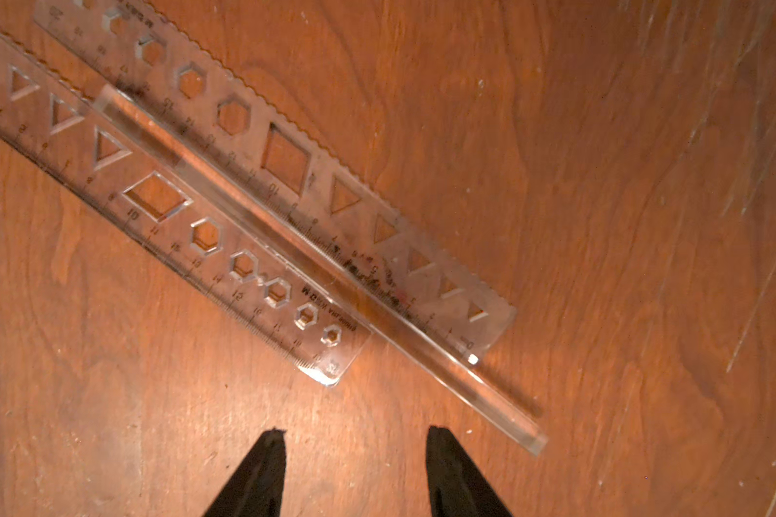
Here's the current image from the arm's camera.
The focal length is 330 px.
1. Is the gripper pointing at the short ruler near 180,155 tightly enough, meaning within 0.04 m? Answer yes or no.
No
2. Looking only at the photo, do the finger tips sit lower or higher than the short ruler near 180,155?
In the photo, the finger tips appear lower than the short ruler near 180,155.
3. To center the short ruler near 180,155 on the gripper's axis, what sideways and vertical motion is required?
The gripper should go 72 mm to the left and 66 mm up.
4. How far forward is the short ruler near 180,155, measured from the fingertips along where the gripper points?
69 mm in the pointing direction.
